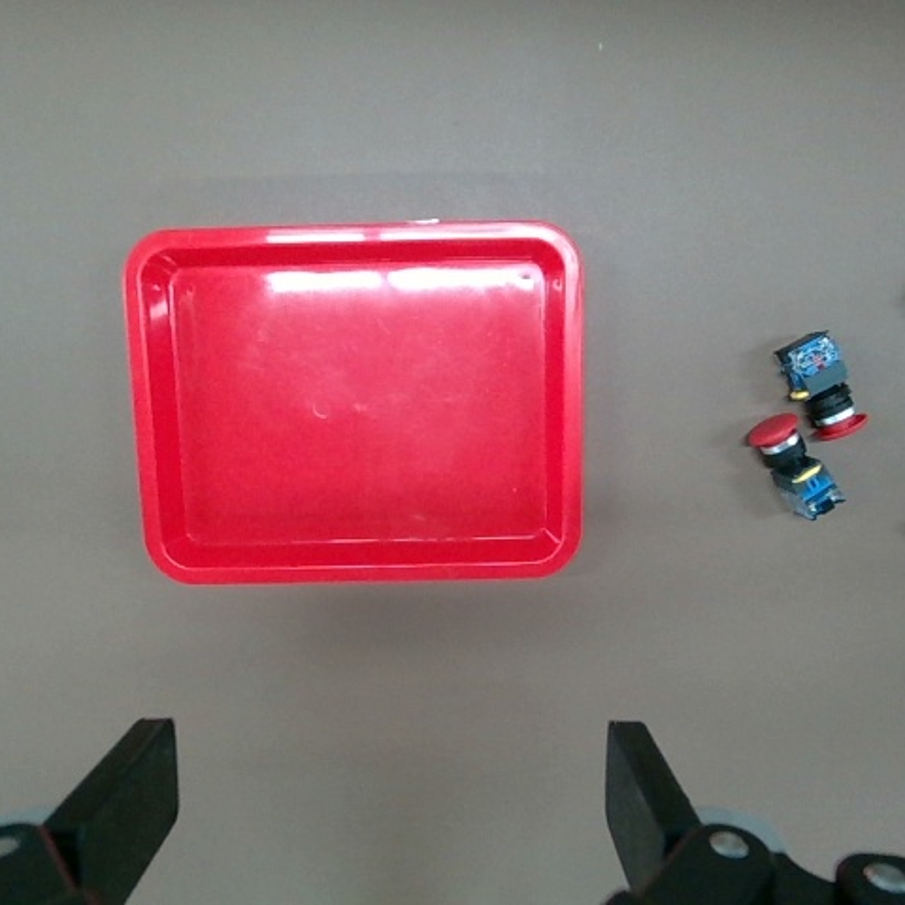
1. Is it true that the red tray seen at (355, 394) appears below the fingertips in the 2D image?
No.
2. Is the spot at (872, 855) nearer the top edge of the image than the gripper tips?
No.
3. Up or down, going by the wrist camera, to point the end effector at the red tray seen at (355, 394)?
Head up to aim at the red tray.
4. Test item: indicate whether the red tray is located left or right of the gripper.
Confirmed: left.
